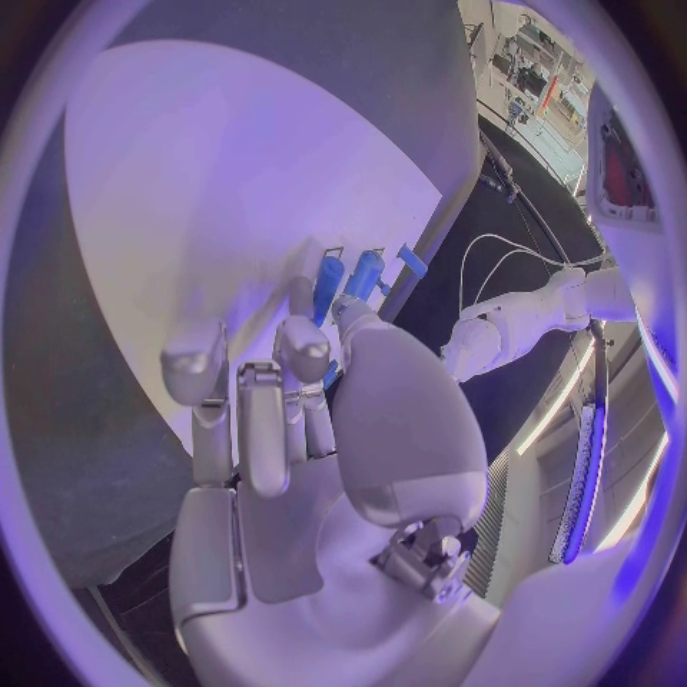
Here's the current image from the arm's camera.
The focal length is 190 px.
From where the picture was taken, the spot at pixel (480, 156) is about 13 inches away.
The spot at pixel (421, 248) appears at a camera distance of 14 inches.
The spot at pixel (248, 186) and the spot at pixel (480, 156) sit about 23 inches from each other.
